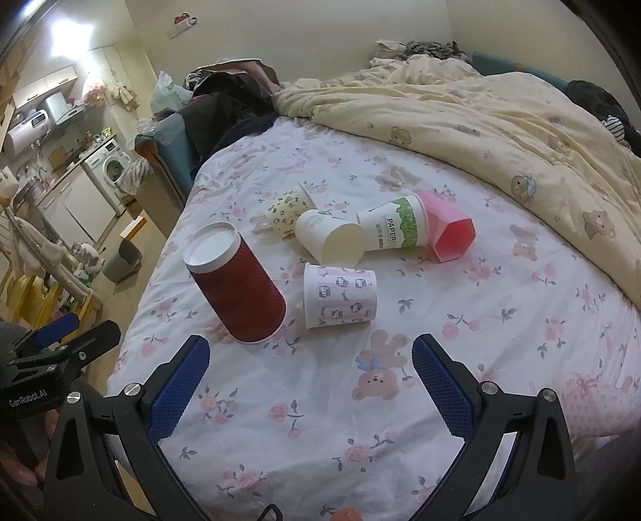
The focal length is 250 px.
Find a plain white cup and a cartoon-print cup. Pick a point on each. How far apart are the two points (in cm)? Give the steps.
Plain white cup: pixel (335, 241), depth ~ 28.0 cm
Cartoon-print cup: pixel (337, 295), depth ~ 23.1 cm
Difference across the image ~ 5.6 cm
Depth difference = 28.0 - 23.1 = 4.9 cm
Distance = sqrt(difference across the image**2 + depth difference**2) = sqrt(5.6**2 + 4.9**2) = 7.4 cm
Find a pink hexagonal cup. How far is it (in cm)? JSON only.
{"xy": [452, 234], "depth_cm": 26.1}
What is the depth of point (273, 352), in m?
0.27
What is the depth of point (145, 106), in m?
2.10
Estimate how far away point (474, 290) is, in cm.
24.5
